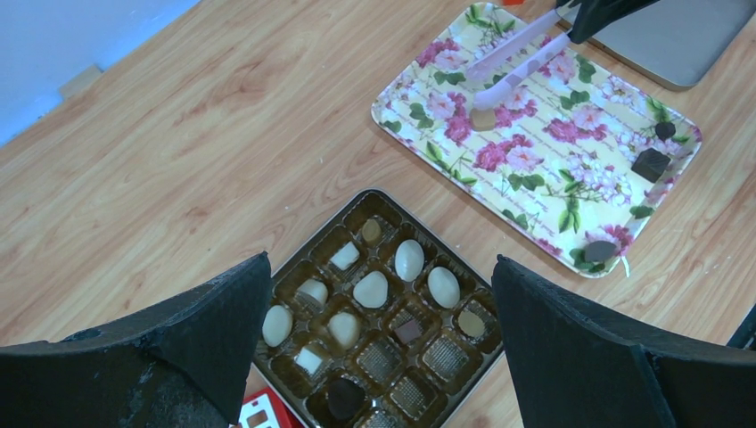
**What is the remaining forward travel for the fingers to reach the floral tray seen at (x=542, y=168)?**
21.4 centimeters.

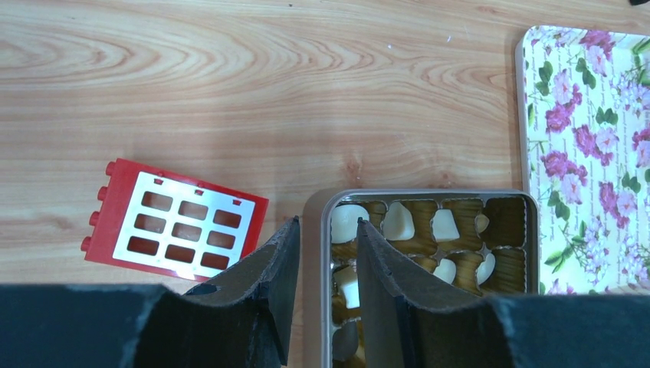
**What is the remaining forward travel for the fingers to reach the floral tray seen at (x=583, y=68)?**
24.8 centimeters.

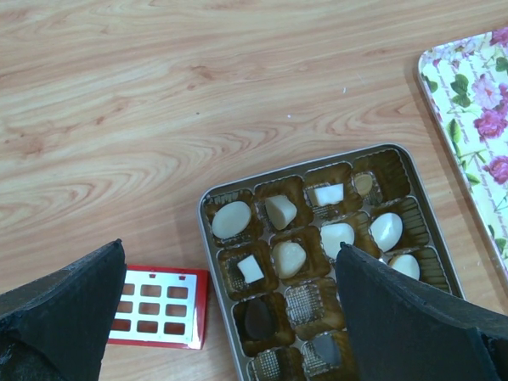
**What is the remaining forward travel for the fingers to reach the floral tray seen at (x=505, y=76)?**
26.2 centimeters.

